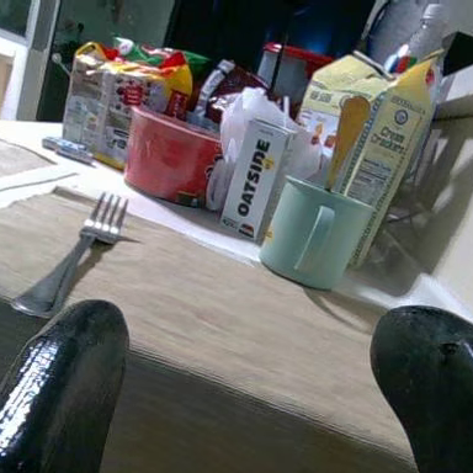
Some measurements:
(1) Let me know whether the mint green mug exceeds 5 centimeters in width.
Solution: yes
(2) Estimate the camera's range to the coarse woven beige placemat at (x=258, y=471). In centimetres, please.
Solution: 24.9 centimeters
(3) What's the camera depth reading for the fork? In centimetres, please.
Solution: 26.0 centimeters
